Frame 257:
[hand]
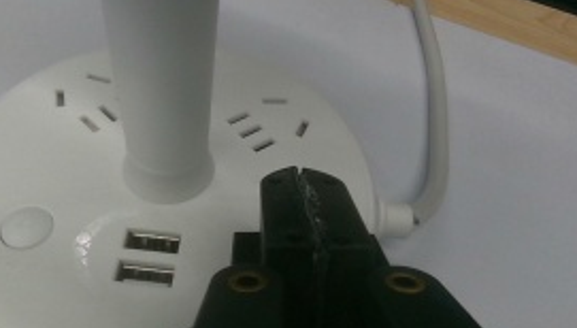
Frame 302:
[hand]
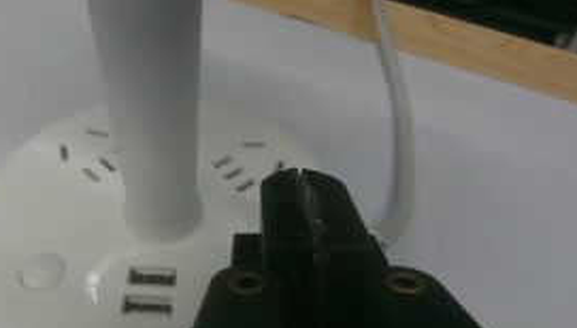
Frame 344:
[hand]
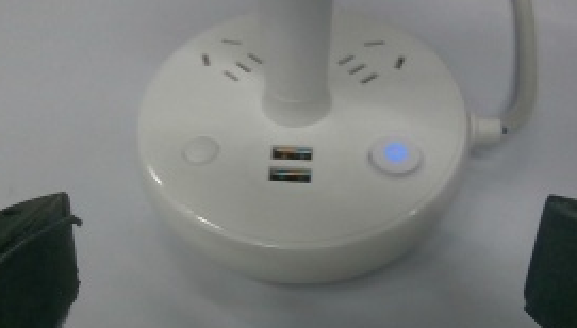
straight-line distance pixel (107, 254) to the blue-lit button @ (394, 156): 4.2 inches.
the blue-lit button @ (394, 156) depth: 5.9 inches.
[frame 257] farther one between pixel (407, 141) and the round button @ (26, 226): Pixel (407, 141).
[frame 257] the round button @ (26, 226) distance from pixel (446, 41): 8.5 inches.
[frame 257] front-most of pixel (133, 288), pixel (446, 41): Pixel (133, 288).
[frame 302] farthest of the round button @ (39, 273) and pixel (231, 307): The round button @ (39, 273).
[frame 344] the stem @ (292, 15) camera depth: 5.1 inches.
